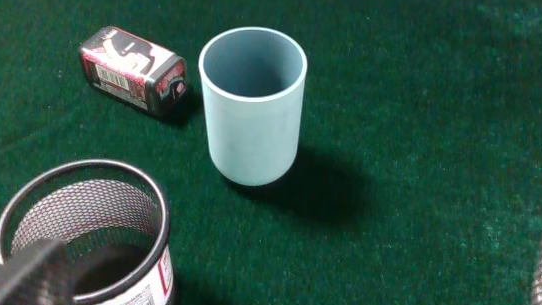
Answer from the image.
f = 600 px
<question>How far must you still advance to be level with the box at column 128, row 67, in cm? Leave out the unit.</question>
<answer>36.4</answer>
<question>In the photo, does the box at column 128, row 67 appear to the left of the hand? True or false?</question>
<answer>true</answer>
